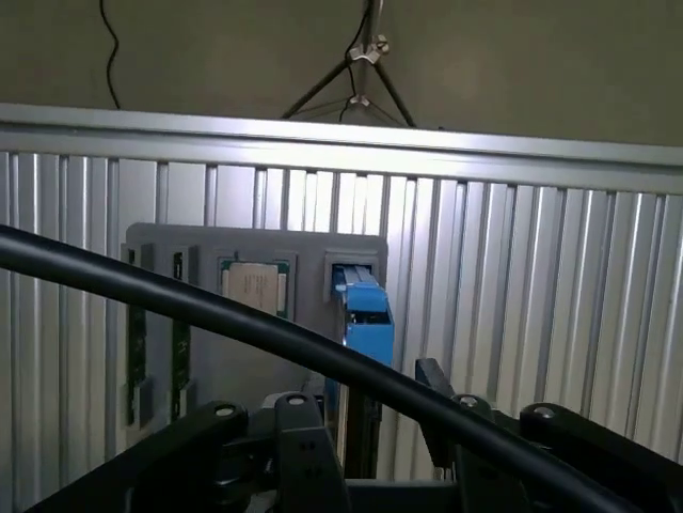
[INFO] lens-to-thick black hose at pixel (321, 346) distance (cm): 8.1
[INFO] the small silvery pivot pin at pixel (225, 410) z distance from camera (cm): 10.6
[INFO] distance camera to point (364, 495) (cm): 7.8
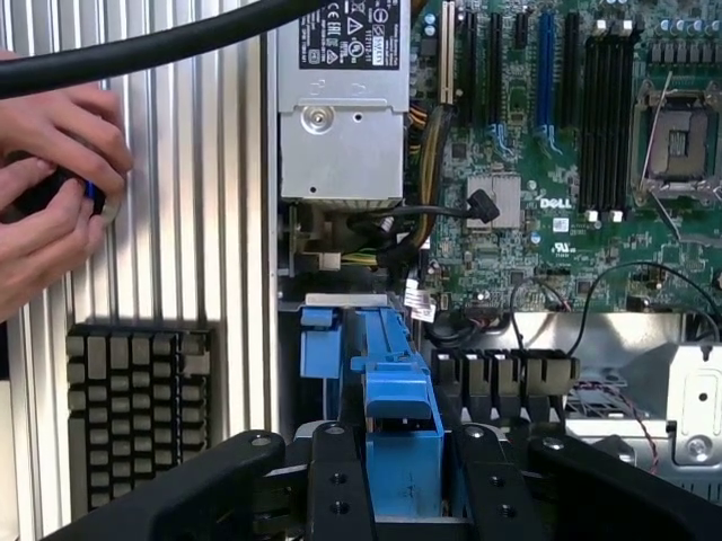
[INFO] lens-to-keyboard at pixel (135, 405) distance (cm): 37.6
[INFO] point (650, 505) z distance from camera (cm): 8.1
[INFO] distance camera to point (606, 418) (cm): 31.1
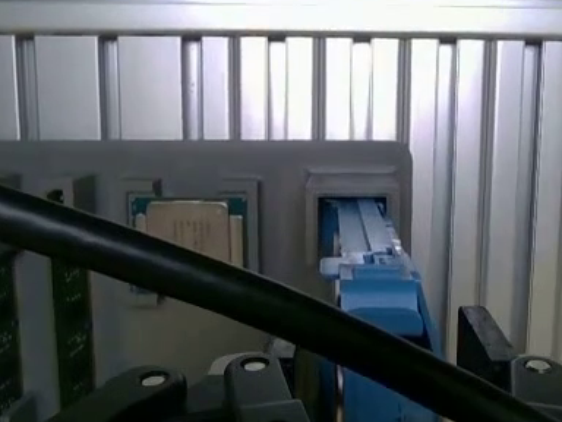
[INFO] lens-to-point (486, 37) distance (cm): 25.6
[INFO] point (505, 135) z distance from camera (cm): 26.2
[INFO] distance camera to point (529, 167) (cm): 26.5
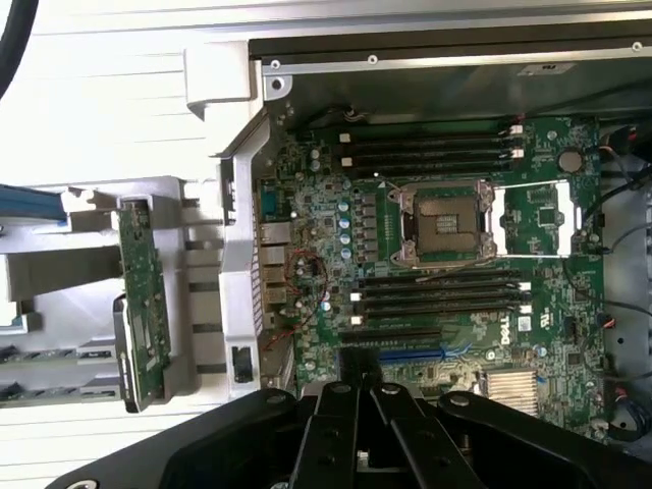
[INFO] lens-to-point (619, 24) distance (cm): 20.5
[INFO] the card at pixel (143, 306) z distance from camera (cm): 31.9
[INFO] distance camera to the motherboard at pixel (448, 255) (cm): 36.1
